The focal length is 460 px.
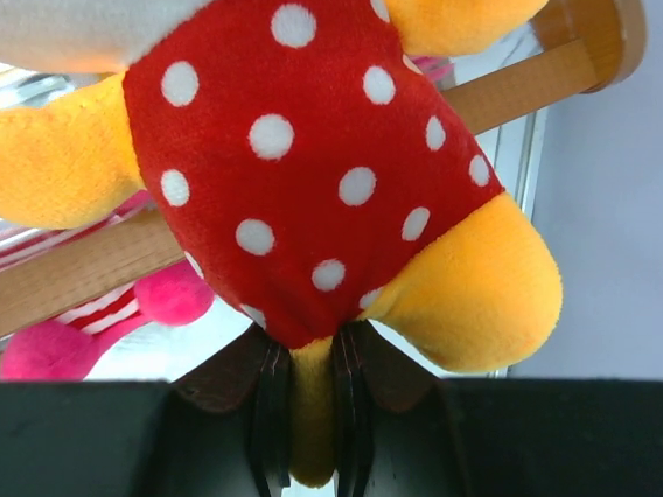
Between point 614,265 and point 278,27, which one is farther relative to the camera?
point 614,265

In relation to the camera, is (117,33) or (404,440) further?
(117,33)

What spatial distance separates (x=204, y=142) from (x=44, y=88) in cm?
15.2

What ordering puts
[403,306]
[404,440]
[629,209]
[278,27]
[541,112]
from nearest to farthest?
[404,440], [278,27], [403,306], [629,209], [541,112]

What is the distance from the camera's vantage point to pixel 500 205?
10.6cm

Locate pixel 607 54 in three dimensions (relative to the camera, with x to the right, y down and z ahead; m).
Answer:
(0.105, -0.074, 0.176)

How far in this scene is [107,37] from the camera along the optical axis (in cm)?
8.3

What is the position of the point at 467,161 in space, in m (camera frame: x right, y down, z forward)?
(0.030, -0.019, 0.101)

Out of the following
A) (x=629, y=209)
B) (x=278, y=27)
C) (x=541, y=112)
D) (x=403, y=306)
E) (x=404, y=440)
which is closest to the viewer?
(x=404, y=440)

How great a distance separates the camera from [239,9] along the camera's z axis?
8.1 cm

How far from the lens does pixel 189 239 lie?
0.313 ft

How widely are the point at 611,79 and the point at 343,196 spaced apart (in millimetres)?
148

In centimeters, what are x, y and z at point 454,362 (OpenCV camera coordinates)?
(2.9, 2.7, 11.0)

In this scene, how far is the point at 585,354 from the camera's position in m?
0.34

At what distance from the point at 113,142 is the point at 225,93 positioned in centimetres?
2.8

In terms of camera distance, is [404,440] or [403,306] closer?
[404,440]

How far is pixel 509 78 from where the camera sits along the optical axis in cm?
17.7

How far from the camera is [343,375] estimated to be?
8.2 centimetres

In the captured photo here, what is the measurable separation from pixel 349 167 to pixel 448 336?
4.6 centimetres

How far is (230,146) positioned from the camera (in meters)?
0.09

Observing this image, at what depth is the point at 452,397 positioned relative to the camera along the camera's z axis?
33 mm

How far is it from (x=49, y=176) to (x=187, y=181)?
0.03 metres

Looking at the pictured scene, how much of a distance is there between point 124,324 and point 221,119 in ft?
0.62
